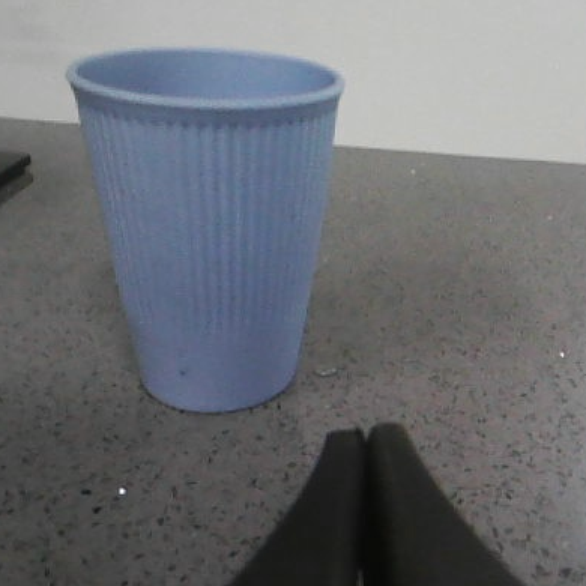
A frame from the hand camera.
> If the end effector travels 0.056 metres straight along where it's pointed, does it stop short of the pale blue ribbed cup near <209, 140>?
Yes.
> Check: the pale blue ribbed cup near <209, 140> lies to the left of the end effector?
Yes.
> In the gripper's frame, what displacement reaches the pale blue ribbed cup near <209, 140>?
Left by 0.044 metres / up by 0.037 metres / forward by 0.102 metres.
